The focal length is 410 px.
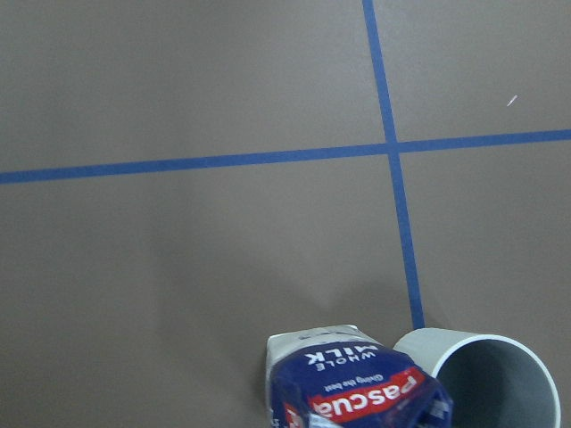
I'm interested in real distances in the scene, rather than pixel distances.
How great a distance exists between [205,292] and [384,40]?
28.1cm

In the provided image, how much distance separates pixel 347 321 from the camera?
342 millimetres

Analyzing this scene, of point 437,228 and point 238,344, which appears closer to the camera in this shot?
point 238,344

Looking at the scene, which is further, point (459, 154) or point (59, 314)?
point (459, 154)

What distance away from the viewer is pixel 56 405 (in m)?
0.32

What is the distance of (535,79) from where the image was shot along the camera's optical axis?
38.7 cm

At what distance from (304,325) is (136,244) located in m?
0.15

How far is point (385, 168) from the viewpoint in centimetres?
36.6

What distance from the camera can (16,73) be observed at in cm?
36.6

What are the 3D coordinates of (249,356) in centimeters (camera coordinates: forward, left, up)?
(33.4, 2.9, -11.3)

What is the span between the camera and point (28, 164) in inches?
13.88

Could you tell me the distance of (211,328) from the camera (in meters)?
0.34

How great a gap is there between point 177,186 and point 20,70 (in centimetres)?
17.7

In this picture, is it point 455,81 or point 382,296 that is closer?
point 382,296

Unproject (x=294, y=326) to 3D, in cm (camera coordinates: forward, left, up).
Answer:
(33.9, -0.7, -9.0)

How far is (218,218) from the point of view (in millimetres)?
352

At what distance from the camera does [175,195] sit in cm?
35.4

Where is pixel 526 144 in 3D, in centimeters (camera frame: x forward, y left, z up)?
(37.6, -21.9, 6.6)

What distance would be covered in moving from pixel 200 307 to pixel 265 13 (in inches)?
10.72

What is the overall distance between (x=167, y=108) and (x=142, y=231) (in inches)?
4.36

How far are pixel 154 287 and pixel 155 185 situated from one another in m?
0.09
